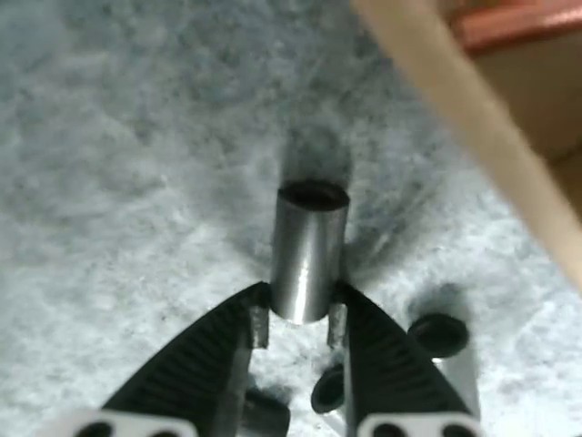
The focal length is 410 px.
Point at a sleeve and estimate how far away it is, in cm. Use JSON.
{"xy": [309, 247], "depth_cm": 9.8}
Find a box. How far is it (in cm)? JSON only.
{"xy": [455, 119], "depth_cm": 5.0}
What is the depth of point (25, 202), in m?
0.119
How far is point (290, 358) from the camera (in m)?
0.138
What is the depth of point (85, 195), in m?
0.116
